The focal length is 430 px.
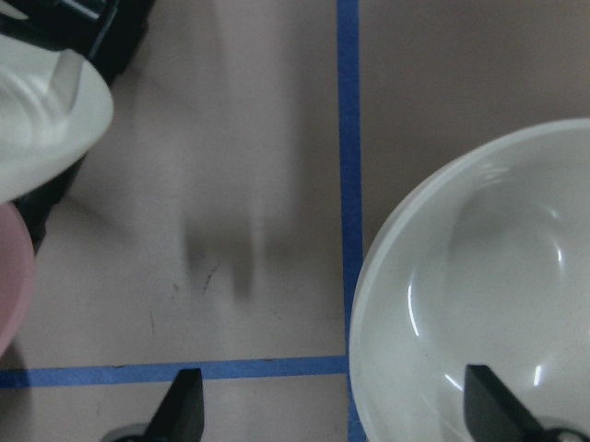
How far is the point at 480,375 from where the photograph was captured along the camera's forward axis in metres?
0.13

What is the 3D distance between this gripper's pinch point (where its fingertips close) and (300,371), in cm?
6.2

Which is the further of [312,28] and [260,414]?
[260,414]

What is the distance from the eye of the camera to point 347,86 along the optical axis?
0.20 meters

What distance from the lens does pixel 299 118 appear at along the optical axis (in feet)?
0.65

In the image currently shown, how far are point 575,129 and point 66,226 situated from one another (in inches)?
8.37

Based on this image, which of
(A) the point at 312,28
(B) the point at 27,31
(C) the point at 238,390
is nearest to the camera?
(B) the point at 27,31

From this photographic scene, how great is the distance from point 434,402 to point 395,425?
4.7 centimetres

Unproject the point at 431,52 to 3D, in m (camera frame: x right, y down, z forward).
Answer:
(0.062, -0.078, 0.197)

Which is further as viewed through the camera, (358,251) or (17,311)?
(358,251)

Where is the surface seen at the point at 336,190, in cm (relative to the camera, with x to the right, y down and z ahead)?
(1.8, -1.6, 20.5)

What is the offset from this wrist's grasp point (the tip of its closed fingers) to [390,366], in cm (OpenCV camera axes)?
(3.0, 0.8, 3.5)

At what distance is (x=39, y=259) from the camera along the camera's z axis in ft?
0.67

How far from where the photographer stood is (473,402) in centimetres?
13.7

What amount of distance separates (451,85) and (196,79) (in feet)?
0.39

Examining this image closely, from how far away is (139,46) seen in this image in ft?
0.63

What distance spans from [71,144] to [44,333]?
124mm

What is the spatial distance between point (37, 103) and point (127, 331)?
0.371 ft

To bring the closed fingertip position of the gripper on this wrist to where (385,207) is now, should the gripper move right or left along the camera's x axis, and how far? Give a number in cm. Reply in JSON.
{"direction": "right", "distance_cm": 3.0}

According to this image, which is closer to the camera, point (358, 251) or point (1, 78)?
point (1, 78)

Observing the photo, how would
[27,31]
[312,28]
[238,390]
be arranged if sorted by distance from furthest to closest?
[238,390] > [312,28] > [27,31]

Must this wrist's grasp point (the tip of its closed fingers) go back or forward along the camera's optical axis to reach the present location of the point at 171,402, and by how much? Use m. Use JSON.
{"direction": "back", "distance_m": 0.038}

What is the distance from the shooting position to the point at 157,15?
0.623 feet

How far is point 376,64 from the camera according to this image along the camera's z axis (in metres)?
0.20

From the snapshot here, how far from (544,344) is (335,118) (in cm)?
15.8

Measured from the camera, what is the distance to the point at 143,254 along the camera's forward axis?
20.6cm

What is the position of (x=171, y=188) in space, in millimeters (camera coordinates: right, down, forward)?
(-60, -16, 202)
